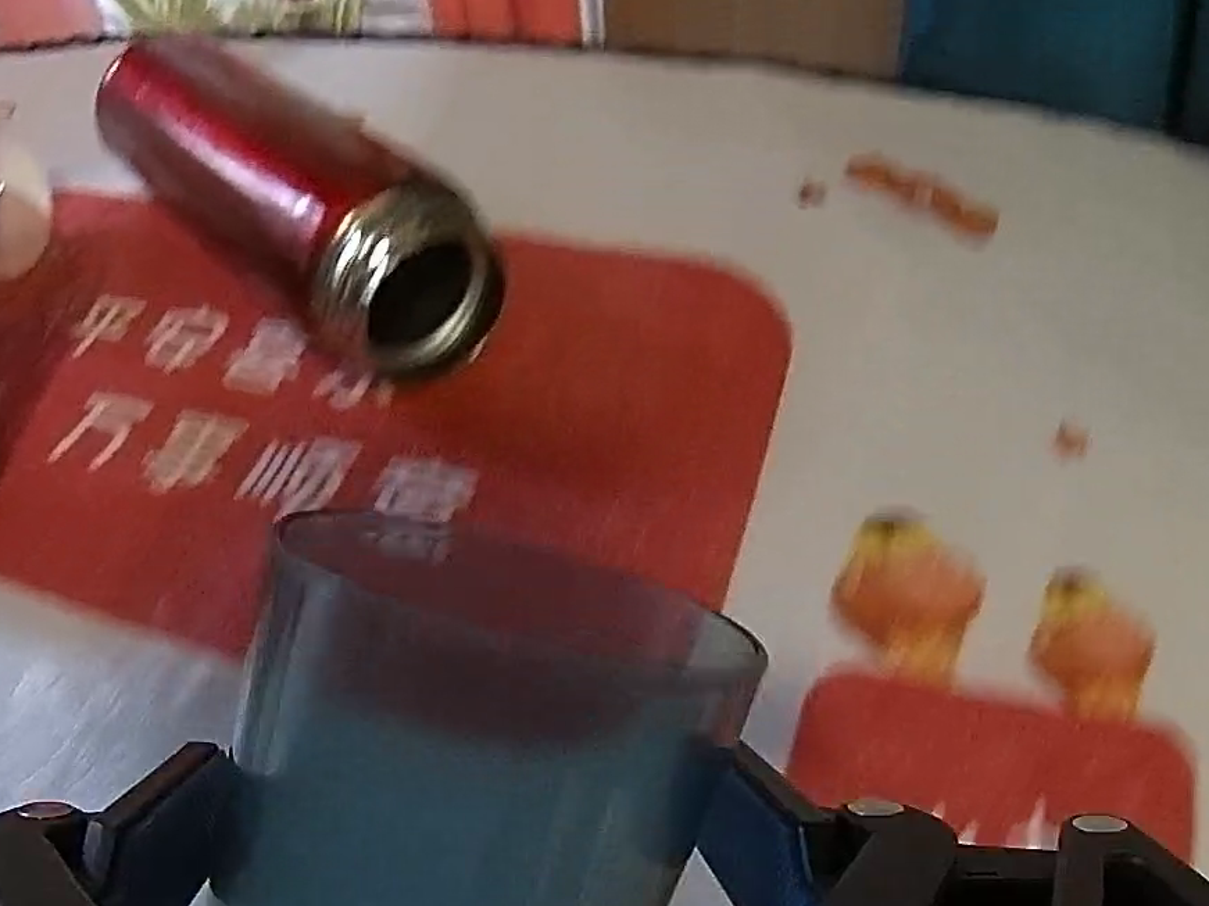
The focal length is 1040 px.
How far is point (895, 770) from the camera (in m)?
0.199
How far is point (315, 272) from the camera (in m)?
0.263
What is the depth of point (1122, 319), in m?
0.277
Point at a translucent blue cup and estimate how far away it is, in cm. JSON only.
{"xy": [469, 767], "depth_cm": 10.5}
